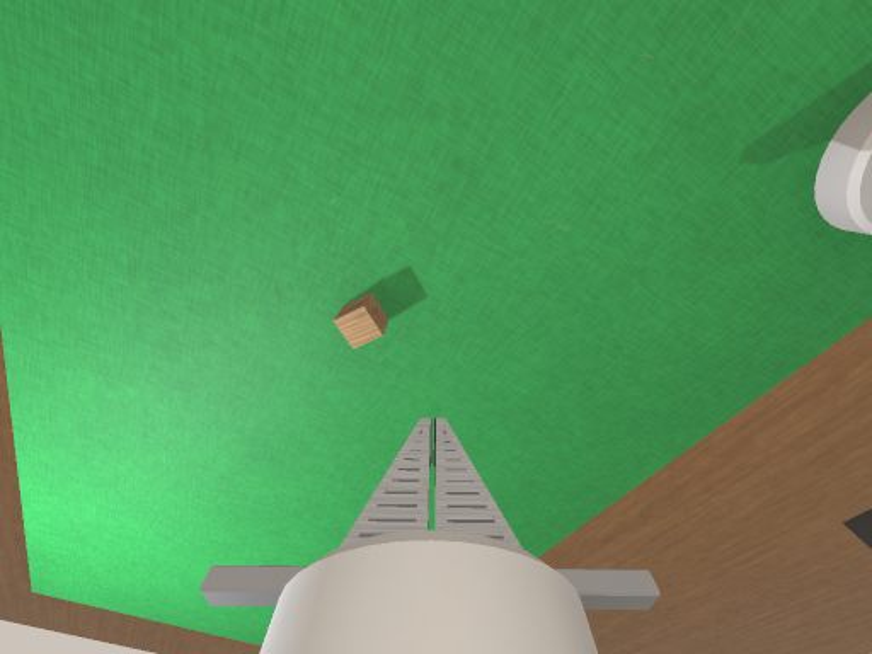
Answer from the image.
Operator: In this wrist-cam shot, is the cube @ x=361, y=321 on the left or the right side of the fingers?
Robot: left
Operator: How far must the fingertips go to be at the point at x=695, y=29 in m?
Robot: about 0.229 metres
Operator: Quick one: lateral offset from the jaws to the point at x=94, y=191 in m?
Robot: 0.214 metres left
